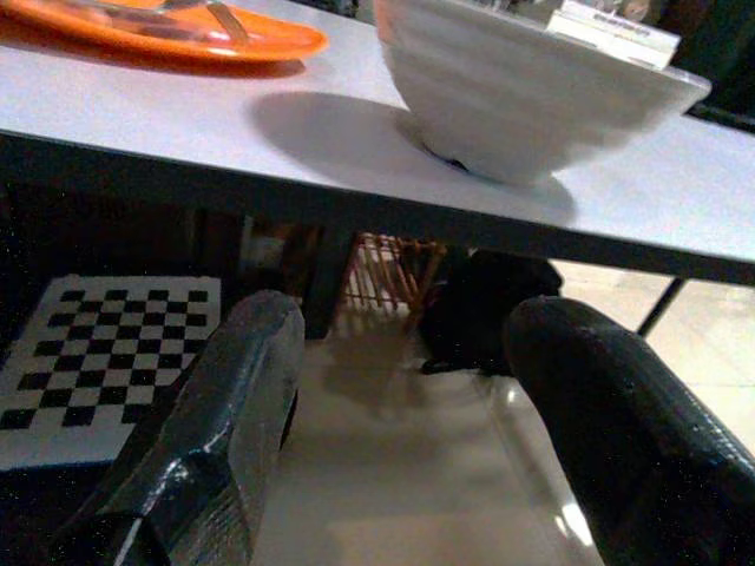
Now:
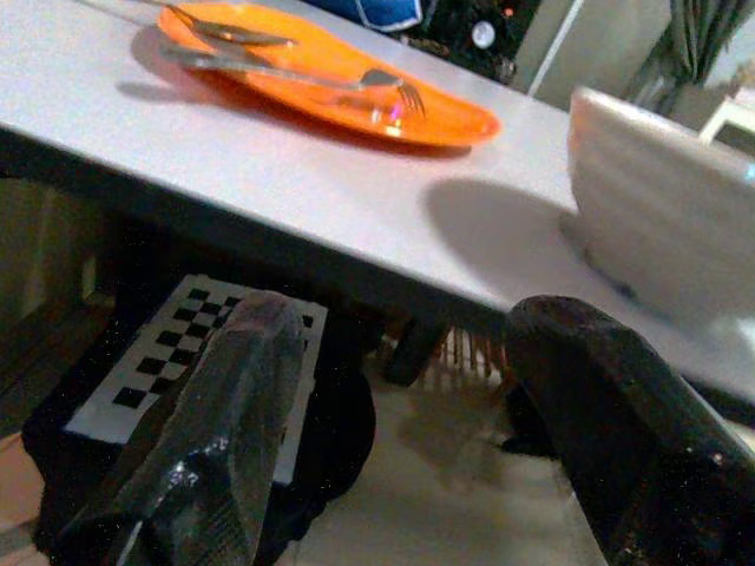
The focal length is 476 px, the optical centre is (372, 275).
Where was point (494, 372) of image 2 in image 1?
[401, 304]
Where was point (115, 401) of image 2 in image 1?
[1, 427]
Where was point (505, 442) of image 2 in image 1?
[424, 365]
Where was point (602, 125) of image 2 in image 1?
[403, 2]
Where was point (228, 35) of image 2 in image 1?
out of view
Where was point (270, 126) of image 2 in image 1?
[65, 61]
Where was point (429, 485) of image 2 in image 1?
[362, 422]
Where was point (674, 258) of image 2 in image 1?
[489, 119]
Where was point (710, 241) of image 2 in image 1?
[511, 93]
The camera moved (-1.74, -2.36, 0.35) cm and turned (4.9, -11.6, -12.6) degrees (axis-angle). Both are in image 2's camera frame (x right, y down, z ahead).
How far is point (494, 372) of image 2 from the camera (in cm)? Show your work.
In image 1: (401, 304)
Lens distortion: small
Corrected for the turn = (401, 304) rotated by (-4.9, 11.6, 12.6) degrees = (488, 363)
Disparity in y = 363 - 372 = -9 px, too small to triangulate
Depth ≈ 138.9 cm
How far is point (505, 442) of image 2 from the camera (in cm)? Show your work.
In image 1: (424, 365)
Lens distortion: small
Corrected for the turn = (424, 365) rotated by (-4.9, 11.6, 12.6) degrees = (499, 433)
Disparity in y = 433 - 442 = -9 px, too small to triangulate
Depth ≈ 117.2 cm
